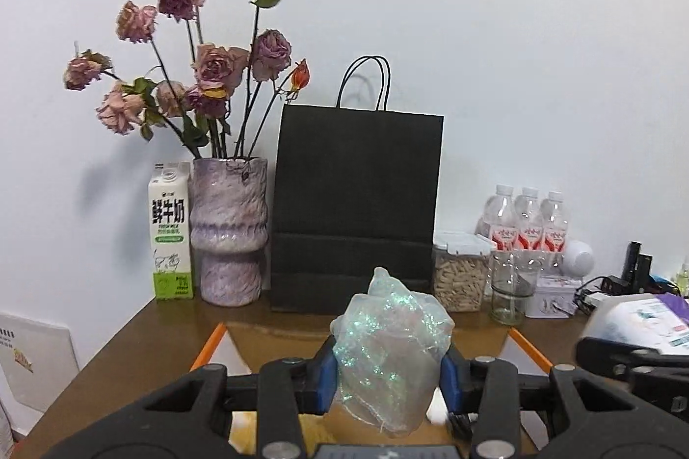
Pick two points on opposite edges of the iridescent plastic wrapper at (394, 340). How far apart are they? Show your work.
Physical size: about 5.4 cm
Opposite edges: (353, 415), (420, 293)
Apparent size = sqrt((420 - 353)^2 + (415 - 293)^2) = 139 px
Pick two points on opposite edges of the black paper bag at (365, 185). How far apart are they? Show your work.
Physical size: about 25.4 cm
Opposite edges: (274, 179), (435, 191)
Apparent size = sqrt((435 - 274)^2 + (191 - 179)^2) = 161 px
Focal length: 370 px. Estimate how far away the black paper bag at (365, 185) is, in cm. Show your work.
Depth = focal length * physical size / apparent size = 370 * 25.4 / 161 = 58.4 cm
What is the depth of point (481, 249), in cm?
61.6
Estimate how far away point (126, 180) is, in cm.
59.8
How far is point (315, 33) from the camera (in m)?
0.583
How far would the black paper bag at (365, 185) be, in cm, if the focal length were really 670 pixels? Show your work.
Depth = focal length * physical size / apparent size = 670 * 25.4 / 161 = 105.7 cm
